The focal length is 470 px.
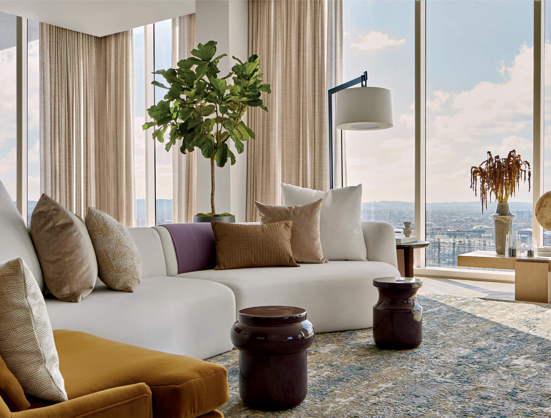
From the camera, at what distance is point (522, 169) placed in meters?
4.54

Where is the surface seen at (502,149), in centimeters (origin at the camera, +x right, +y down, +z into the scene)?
(232, -61, 474)

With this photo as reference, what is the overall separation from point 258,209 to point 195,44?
3745mm

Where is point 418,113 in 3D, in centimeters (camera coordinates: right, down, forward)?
(157, -104, 510)

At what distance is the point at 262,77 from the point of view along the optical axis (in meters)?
5.72

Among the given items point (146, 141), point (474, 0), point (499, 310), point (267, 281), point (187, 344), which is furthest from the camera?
point (146, 141)

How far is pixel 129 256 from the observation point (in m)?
2.23

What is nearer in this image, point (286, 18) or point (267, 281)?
point (267, 281)

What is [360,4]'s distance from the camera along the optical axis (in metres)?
5.40

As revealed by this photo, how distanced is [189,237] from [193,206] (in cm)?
325

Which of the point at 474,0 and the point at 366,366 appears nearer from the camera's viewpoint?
the point at 366,366

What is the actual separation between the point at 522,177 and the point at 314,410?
12.6ft

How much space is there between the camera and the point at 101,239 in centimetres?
216

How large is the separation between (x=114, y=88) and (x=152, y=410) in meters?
6.56

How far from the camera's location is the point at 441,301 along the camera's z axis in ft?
12.0

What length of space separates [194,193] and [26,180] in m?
2.43

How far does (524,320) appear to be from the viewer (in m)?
2.98

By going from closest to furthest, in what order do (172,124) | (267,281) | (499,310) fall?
(267,281) < (499,310) < (172,124)

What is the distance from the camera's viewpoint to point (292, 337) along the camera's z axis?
1.65 metres

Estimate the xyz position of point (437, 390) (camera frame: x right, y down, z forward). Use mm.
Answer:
(637, 711, 1826)

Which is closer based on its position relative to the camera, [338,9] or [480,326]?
[480,326]

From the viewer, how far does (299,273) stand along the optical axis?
2664mm

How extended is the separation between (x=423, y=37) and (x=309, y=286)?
12.1 ft
